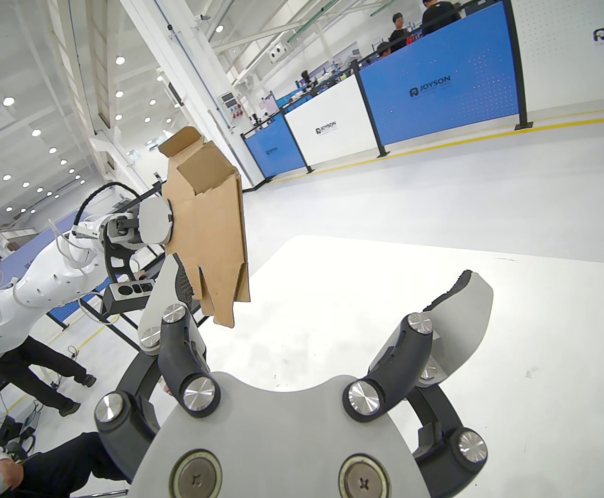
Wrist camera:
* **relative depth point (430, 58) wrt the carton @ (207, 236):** 1.7 m.
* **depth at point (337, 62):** 4.3 m.
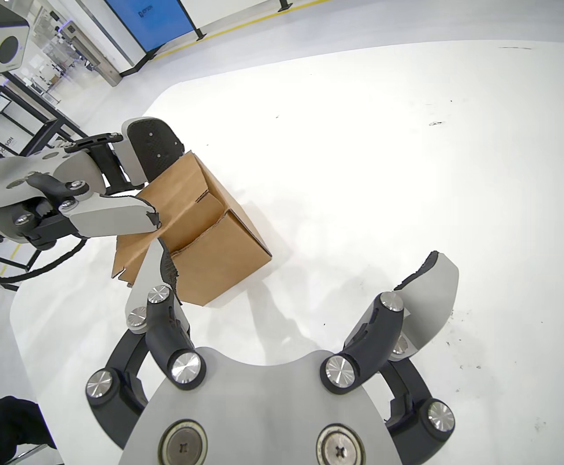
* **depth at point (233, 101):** 0.3 m.
